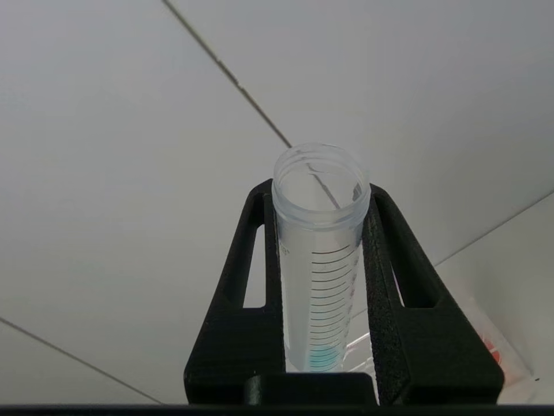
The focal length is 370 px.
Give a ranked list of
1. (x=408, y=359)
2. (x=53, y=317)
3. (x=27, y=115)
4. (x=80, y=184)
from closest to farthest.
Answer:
(x=408, y=359)
(x=27, y=115)
(x=80, y=184)
(x=53, y=317)

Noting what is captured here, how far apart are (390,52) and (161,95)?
218mm

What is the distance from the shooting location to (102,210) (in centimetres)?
39.5

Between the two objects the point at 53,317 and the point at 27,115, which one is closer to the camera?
the point at 27,115

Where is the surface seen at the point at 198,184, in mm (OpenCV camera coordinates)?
(-82, -25, 394)

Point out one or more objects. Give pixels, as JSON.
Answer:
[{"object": "clear graduated test tube", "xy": [319, 260]}]

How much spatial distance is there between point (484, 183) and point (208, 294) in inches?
14.34

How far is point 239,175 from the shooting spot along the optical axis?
394mm

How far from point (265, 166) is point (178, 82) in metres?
0.12

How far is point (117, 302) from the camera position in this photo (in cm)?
46.4

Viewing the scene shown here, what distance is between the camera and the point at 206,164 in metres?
0.38

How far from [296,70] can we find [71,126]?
0.21 meters

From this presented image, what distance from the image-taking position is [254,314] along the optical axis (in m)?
0.08

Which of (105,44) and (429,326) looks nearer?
(429,326)

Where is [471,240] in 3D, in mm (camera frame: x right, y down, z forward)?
(254, 43, 479)

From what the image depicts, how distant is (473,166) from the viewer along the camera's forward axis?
423 millimetres

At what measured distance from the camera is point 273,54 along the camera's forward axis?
336 mm

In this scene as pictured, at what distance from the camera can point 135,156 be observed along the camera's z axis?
0.37 m
